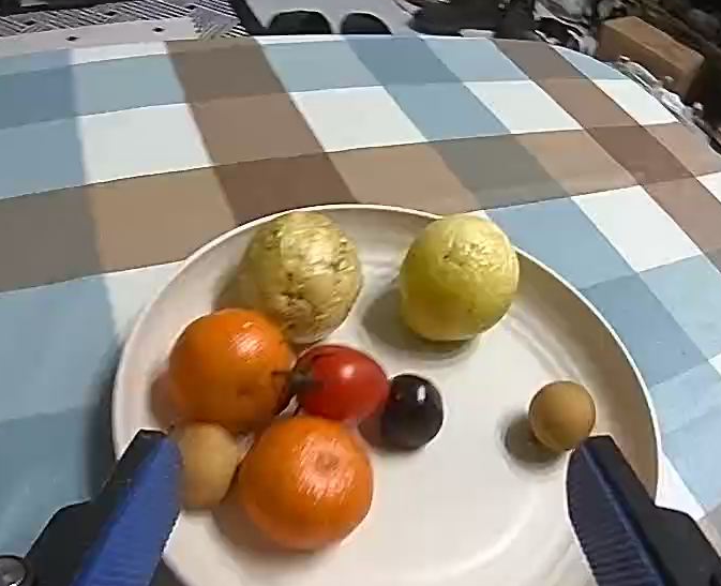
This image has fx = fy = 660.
i need the depth for the surface at <207, 224>
Options: 305 millimeters | 458 millimeters | 204 millimeters
305 millimeters
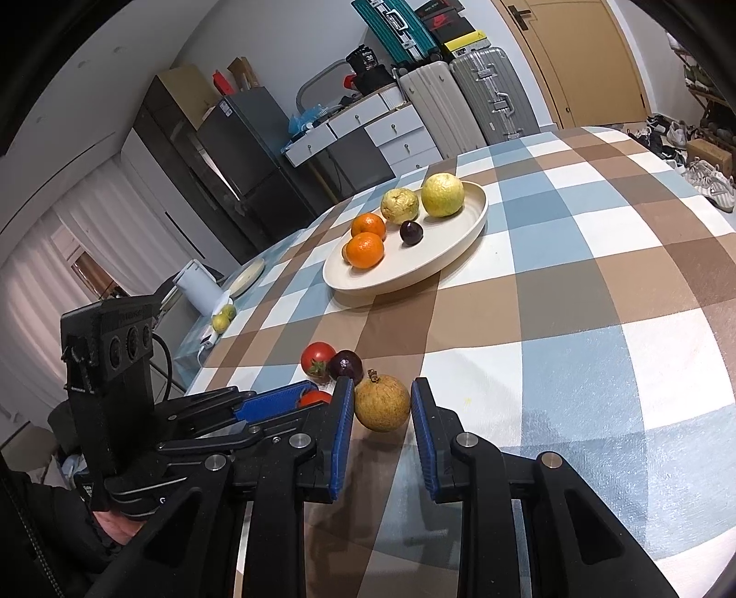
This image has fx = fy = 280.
i need the depth for the surface at <256, 468>
Options: 44 millimeters | 71 millimeters
71 millimeters
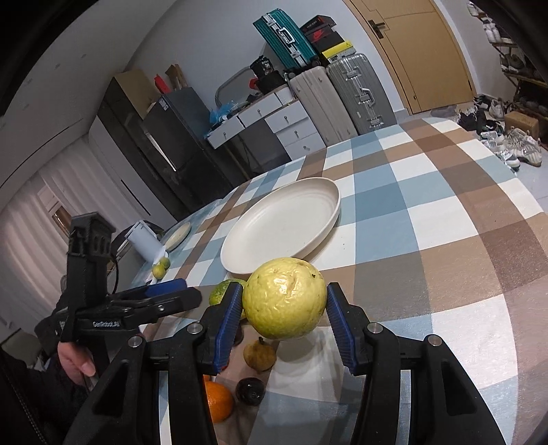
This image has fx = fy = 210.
i need the depth for the surface at <339, 292>
Options: 100 millimeters | 46 millimeters
100 millimeters
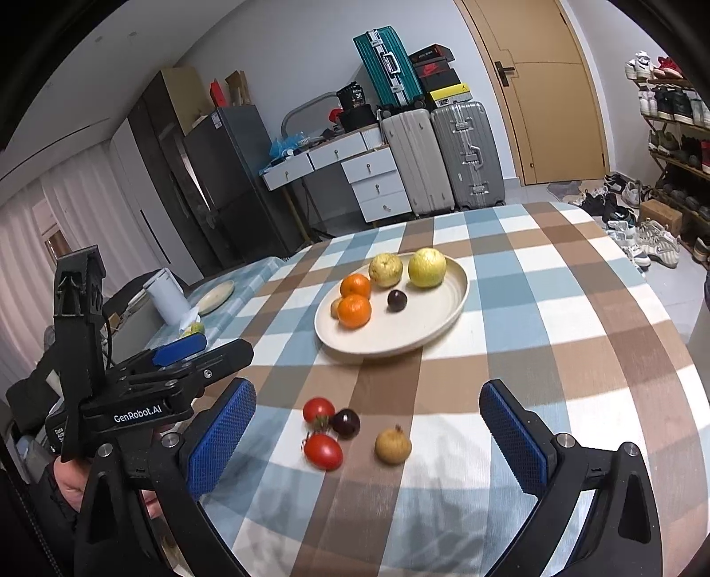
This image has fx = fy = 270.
i need the depth for the surface at <419, 93>
Options: 2023 millimeters | 1293 millimeters | 528 millimeters | 826 millimeters
1293 millimeters
